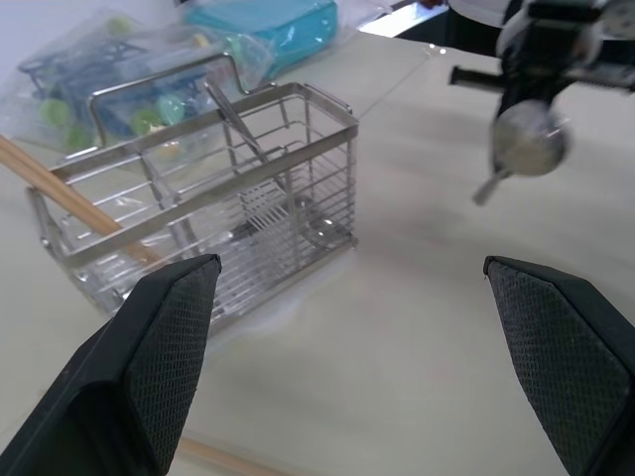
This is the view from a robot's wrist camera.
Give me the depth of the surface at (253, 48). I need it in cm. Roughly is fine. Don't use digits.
Fifty-two centimetres
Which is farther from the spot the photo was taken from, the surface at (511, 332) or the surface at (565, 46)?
The surface at (565, 46)
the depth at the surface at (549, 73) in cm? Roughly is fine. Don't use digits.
Twenty-six centimetres
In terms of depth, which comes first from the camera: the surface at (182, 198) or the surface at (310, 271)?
The surface at (182, 198)
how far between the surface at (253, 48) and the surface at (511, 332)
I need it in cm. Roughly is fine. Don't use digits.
Fifty-two centimetres
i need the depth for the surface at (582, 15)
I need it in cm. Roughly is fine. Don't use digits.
Twenty-five centimetres
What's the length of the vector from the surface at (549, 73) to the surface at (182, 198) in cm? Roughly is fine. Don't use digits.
Twenty-five centimetres
